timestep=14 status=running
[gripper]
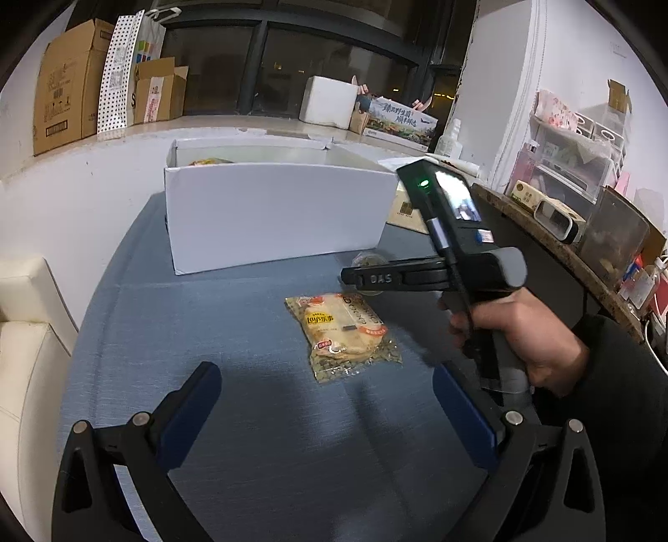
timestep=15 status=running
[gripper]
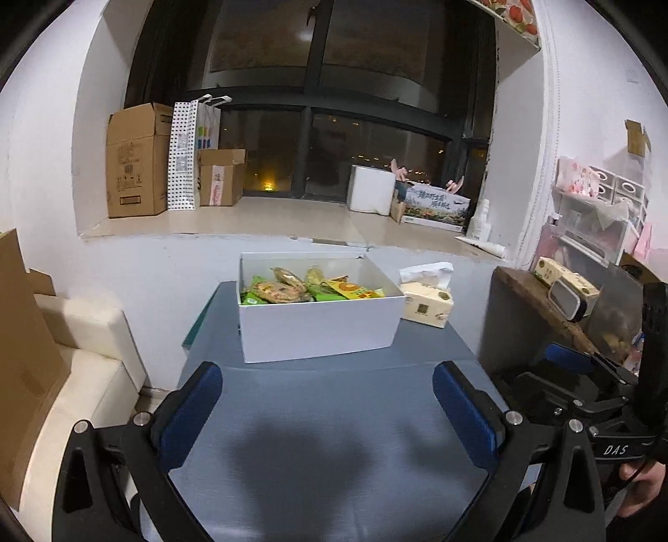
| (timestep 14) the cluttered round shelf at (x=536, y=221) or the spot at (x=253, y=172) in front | The spot at (x=253, y=172). |
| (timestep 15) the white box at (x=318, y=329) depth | 41.8 cm. |
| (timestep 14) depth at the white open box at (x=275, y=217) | 26.6 cm. |
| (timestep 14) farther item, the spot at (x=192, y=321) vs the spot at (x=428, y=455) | The spot at (x=192, y=321). |
